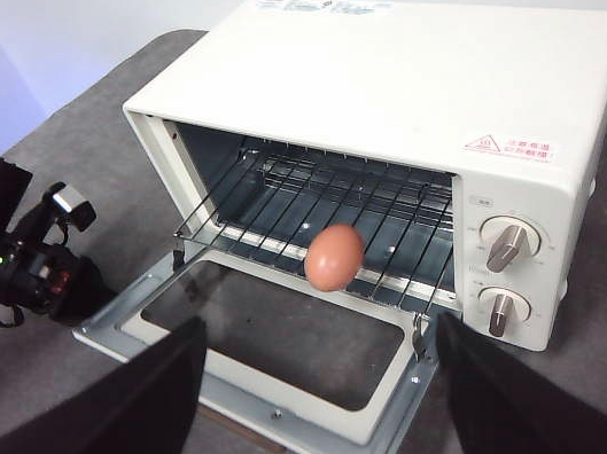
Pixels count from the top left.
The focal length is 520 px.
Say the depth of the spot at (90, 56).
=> 47 inches
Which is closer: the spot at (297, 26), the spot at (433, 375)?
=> the spot at (433, 375)
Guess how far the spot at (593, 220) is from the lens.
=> 20 inches
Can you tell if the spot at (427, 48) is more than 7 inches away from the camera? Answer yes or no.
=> yes
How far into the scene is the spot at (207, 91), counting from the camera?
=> 17 inches
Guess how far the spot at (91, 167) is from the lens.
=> 30 inches
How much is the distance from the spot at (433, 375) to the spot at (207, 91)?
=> 12 inches
